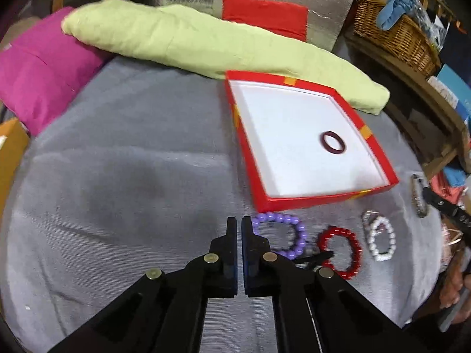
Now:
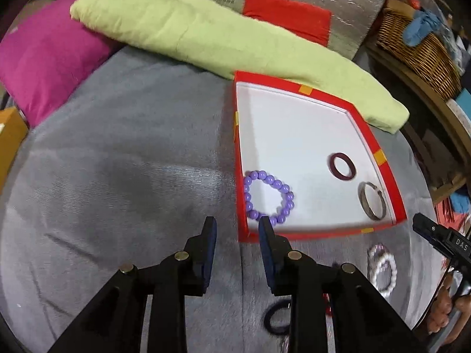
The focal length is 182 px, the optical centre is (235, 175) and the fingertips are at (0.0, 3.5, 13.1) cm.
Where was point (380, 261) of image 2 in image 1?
[375, 223]
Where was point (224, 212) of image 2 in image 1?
[233, 187]
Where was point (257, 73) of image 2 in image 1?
[247, 71]
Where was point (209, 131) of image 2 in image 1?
[208, 122]
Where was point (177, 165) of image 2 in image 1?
[182, 152]
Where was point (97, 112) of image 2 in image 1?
[98, 116]
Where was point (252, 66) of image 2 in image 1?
[237, 65]
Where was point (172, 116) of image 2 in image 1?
[171, 113]
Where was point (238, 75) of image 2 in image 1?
[229, 74]
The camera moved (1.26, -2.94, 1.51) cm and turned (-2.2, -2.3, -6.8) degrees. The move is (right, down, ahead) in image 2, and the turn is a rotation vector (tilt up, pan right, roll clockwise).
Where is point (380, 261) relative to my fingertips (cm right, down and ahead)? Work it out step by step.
Match in image 1: (375, 223)
Lens distortion: too large to triangulate
Estimated depth ≈ 15.1 cm
Right of the camera ≈ 17.8 cm
Down from the camera ≈ 10.6 cm
Offset = (right, down, depth) - fingertips = (17.8, 10.6, 15.1) - (0.0, 3.5, 13.1) = (17.8, 7.1, 2.0) cm
If I closed now, would that point be between the fingertips? no
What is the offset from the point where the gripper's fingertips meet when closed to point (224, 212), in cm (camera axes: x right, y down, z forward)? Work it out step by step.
Match in image 1: (233, 187)
Lens distortion: small
Without the rotation = (233, 187) rotated by (2.2, 2.3, 6.8) degrees = (239, 180)
Shift in y = 180 - 212 = -32 px
Pixels from centre = 180 - 175 = 5 px
Depth = (focal length × move down - pixels from centre × move ahead) / shift = (182 × (-2.94) - 5 × 1.51) / (-32) = (-535.08 - 7.55) / (-32) = -542.63 / (-32) = 17.0 cm
Right of the camera ≈ -1.1 cm
Down from the camera ≈ 3.6 cm
Offset = (right, down, depth) - fingertips = (-1.1, 3.6, 17.0) - (0.0, 3.5, 13.1) = (-1.1, 0.1, 3.9) cm
If I closed now, would that point be between the fingertips? no
